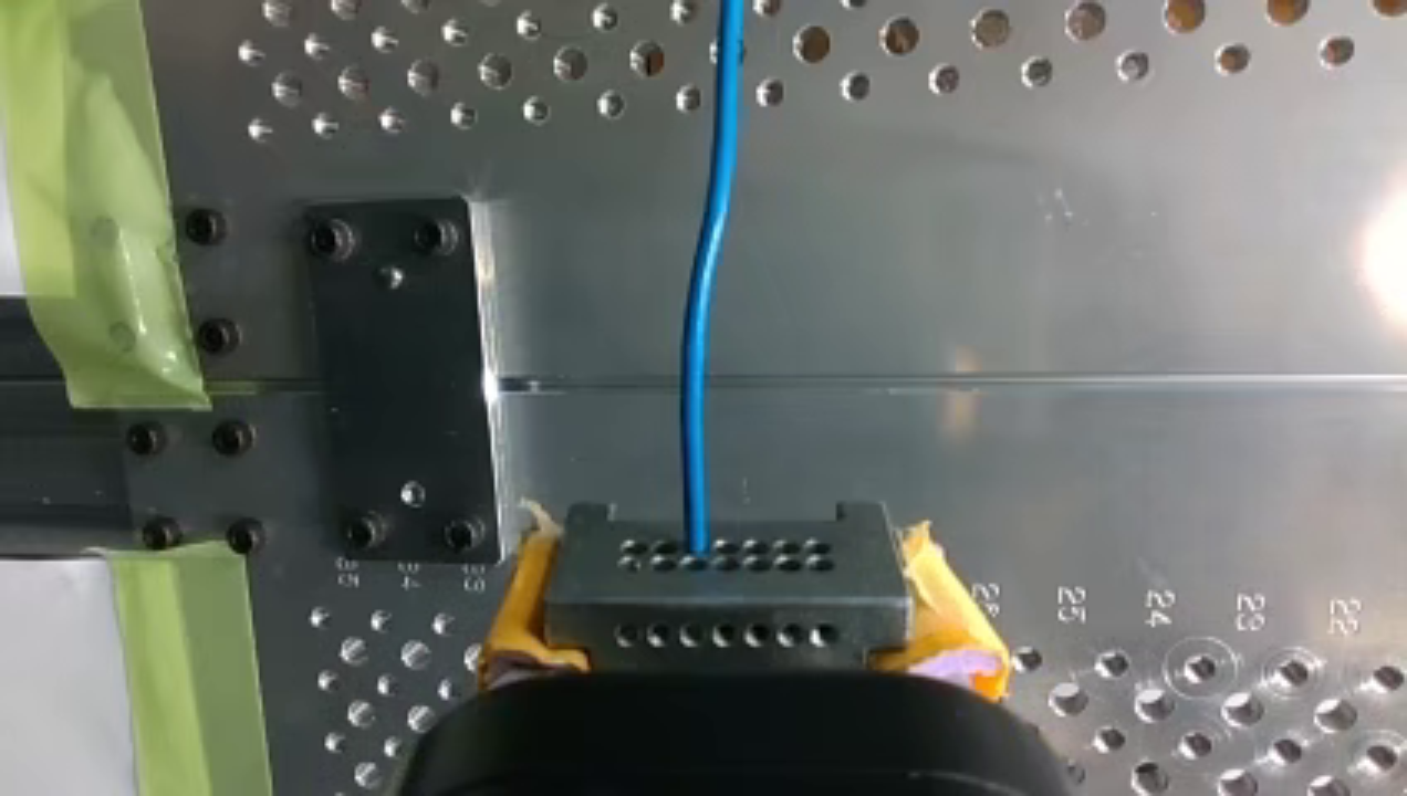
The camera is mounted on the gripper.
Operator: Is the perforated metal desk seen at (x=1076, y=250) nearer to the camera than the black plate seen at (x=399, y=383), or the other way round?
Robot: Closer: the perforated metal desk
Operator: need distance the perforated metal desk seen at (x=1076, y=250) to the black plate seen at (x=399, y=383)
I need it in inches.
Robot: Looks like 6.9 inches.
